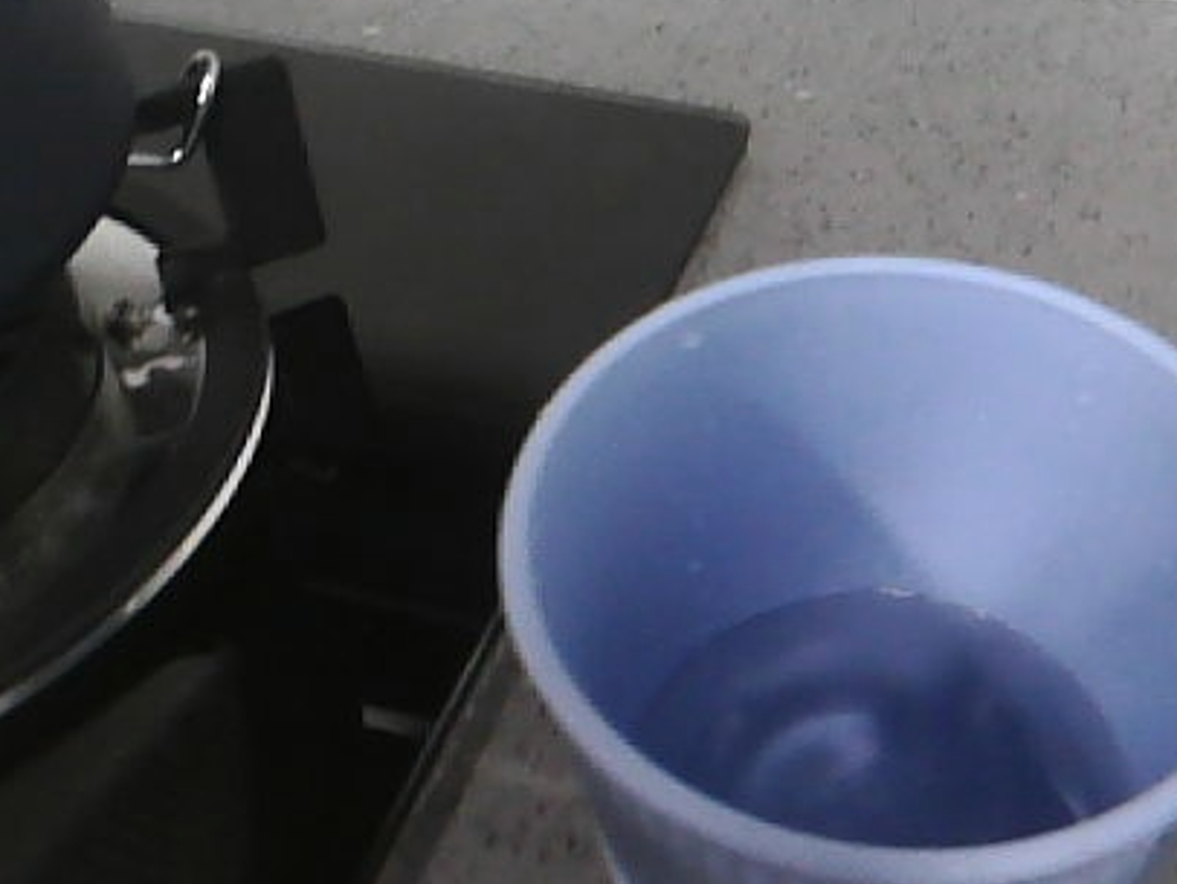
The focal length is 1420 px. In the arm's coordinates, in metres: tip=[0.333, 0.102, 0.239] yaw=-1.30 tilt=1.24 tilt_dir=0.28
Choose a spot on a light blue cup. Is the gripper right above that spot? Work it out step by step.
Light blue cup: pixel (955, 433)
Going straight down, the gripper lands at: (762, 867)
Gap right in the picture ≈ 0.028 m
Gap up in the picture ≈ 0.066 m
Picture right, in the arm's axes = (cos(yaw), sin(yaw)) = (cos(-1.30), sin(-1.30)) = (0.267, -0.964)
Picture up, in the arm's axes = (-sin(yaw), cos(yaw)) = (0.964, 0.267)
Move = gap right × picture right + gap up × picture up = 0.028 × (0.267, -0.964) + 0.066 × (0.964, 0.267) = (0.071, -0.009) m
Goal = tip + move = (0.333, 0.102) + (0.071, -0.009) = (0.404, 0.093) m
Distance to move = √(0.071² + (-0.009)²) = 0.072 m
Lined up (within 0.02 m)? 0.072 ≥ 0.02, so no
